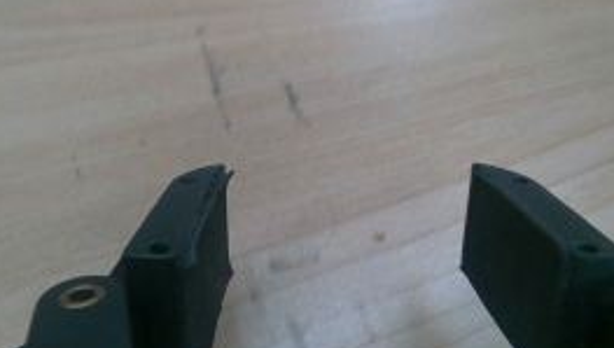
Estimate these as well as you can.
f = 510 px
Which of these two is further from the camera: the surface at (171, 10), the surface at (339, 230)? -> The surface at (171, 10).
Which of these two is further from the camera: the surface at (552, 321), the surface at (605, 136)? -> The surface at (605, 136).
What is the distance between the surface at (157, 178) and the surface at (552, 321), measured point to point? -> About 10.1 centimetres.
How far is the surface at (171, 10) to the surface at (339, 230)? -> About 9.7 centimetres.
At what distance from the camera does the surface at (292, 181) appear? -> About 13.9 centimetres.
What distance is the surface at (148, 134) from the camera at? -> About 14.4 centimetres.
